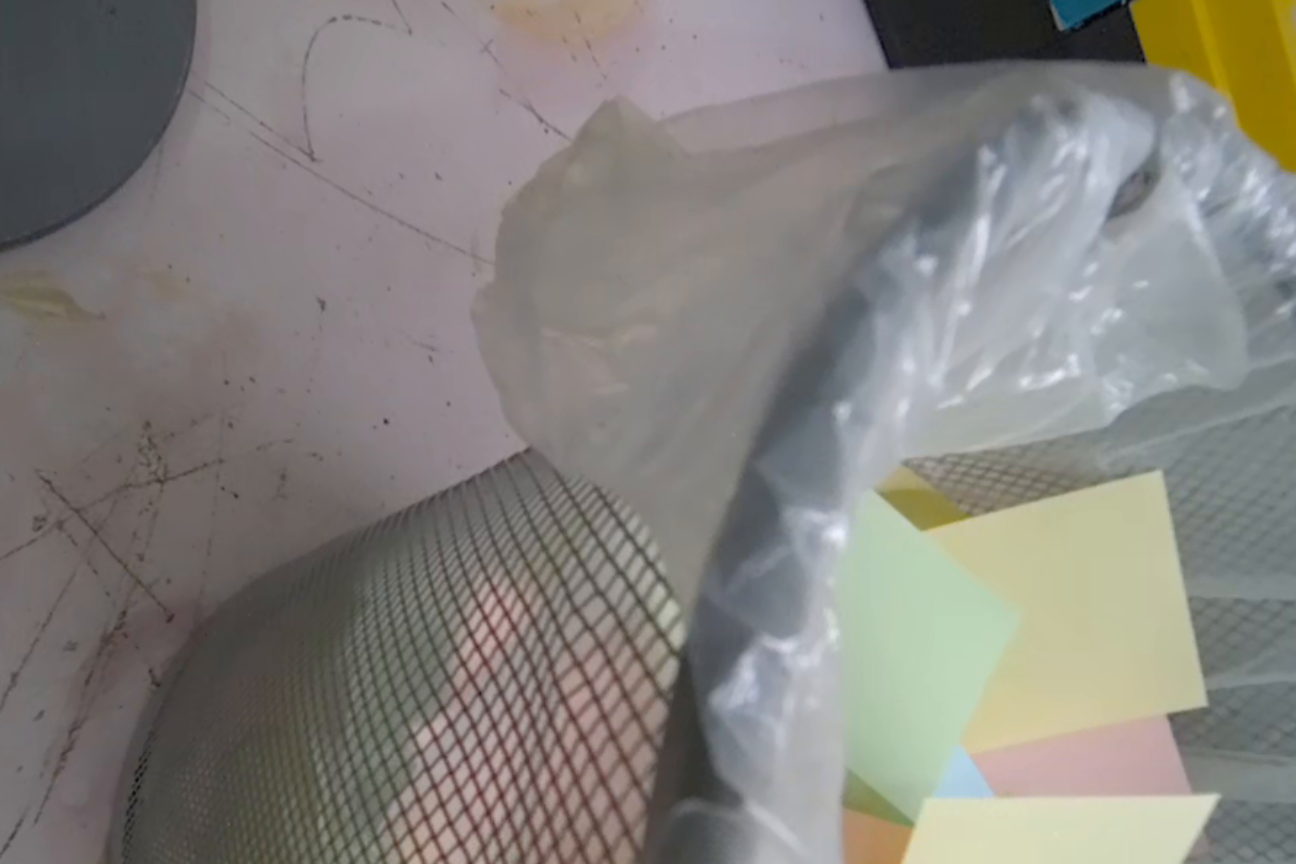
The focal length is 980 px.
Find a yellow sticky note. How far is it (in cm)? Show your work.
Pixel: (1073, 554)
Edge pixels: (1041, 501), (1088, 728)
Size in pixels = sqrt((1088 - 1041)**2 + (728 - 501)**2) = 232 px
True size ~ 5.2 cm
Depth = focal length * true size / size in pixels = 980 * 5.2 / 232 = 22.0 cm
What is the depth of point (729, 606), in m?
0.081
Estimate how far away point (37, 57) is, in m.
0.288
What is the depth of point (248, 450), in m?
0.323
